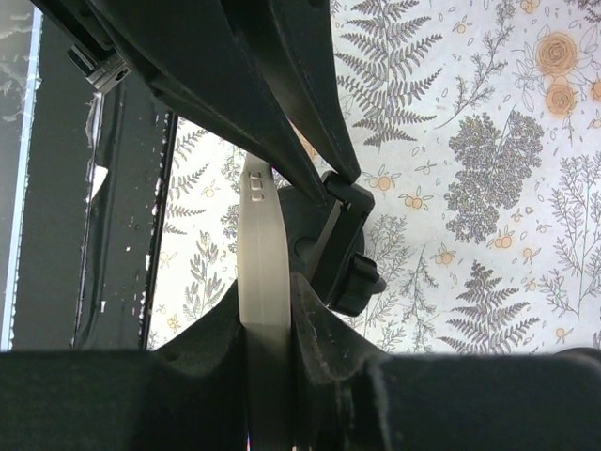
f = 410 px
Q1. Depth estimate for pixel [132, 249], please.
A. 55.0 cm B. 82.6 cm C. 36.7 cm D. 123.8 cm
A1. C. 36.7 cm

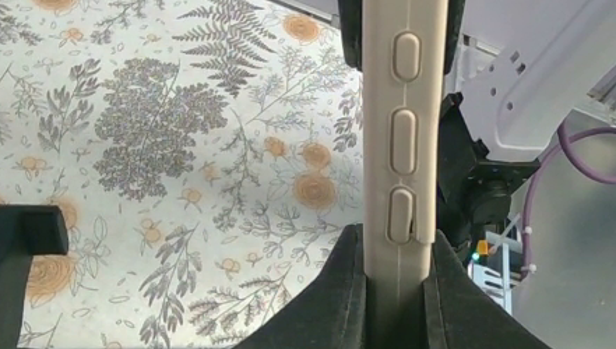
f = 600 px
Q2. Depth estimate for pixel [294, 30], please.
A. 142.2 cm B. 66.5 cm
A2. B. 66.5 cm

